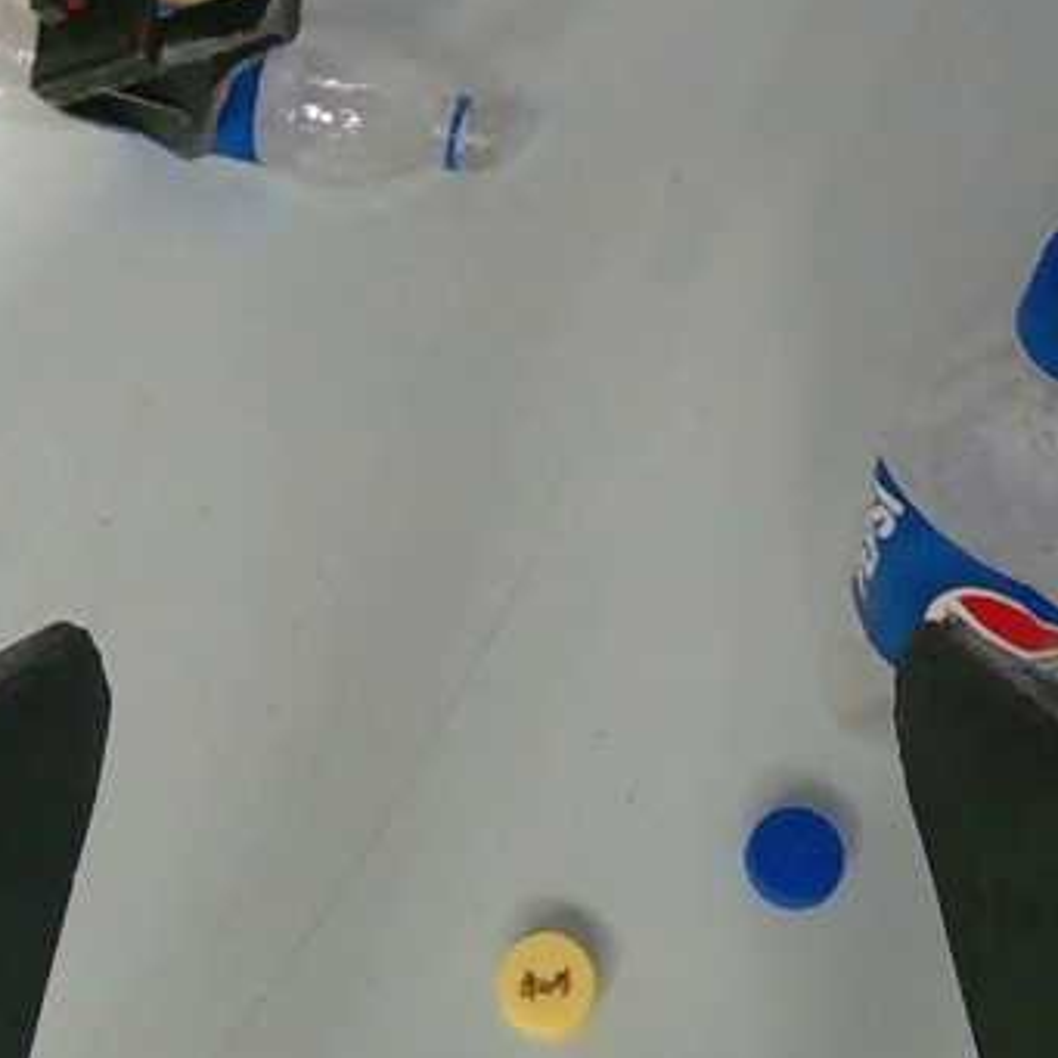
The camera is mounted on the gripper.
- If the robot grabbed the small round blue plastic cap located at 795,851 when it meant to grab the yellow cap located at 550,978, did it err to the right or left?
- right
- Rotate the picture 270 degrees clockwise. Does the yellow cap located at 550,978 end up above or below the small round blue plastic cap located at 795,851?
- below
